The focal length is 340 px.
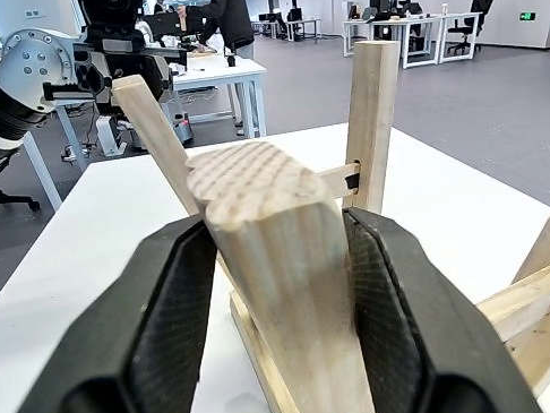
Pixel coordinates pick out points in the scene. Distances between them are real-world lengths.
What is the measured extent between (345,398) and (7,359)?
37.9 cm

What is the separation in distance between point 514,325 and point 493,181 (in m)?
0.48

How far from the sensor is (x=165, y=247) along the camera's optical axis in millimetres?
72

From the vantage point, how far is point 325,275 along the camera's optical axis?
0.08 meters

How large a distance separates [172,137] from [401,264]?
7.12 inches

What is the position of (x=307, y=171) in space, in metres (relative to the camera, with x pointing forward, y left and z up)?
(0.076, -0.007, 0.008)

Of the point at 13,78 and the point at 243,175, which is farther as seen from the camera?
the point at 13,78

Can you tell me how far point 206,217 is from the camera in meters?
0.07

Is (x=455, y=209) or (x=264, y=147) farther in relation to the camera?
(x=455, y=209)

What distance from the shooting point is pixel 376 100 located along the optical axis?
18.8 centimetres

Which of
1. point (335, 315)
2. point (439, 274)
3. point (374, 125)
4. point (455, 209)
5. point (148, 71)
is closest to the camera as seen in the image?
point (439, 274)

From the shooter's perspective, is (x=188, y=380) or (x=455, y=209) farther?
(x=455, y=209)

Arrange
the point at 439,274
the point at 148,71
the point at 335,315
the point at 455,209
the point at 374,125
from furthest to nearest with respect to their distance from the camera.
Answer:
the point at 455,209, the point at 148,71, the point at 374,125, the point at 335,315, the point at 439,274

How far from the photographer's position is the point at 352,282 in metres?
0.08

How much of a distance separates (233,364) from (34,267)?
342 millimetres

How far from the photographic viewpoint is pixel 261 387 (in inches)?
10.63

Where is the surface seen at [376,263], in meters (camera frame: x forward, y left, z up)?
(0.069, -0.020, -0.011)

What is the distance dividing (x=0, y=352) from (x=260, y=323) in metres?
0.39

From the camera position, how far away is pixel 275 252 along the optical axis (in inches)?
2.93

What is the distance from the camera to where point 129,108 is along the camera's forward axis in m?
0.19

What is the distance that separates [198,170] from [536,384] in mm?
205

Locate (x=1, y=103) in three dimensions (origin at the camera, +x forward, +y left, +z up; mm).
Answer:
(303, 242, 91)

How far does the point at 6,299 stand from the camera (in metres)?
0.41
